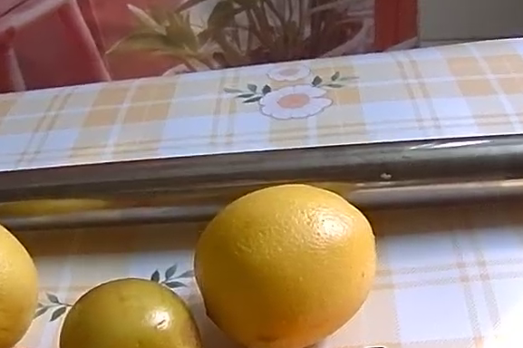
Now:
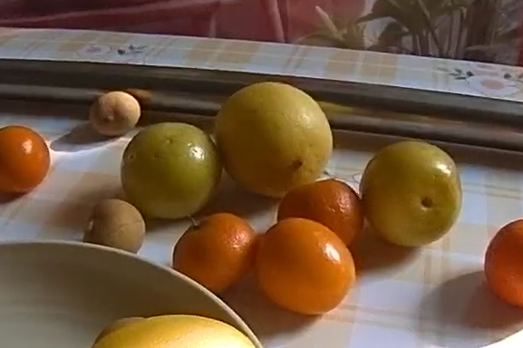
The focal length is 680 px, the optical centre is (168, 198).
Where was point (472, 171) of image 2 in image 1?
hidden
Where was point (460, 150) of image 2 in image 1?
hidden
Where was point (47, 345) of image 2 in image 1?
out of view
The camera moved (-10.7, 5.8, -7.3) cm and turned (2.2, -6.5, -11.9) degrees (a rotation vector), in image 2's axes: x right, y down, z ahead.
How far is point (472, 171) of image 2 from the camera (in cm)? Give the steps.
In image 1: hidden, so can't triangulate
Depth ≈ 33.7 cm
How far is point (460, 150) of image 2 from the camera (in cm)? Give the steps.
In image 1: hidden, so can't triangulate
Depth ≈ 35.4 cm
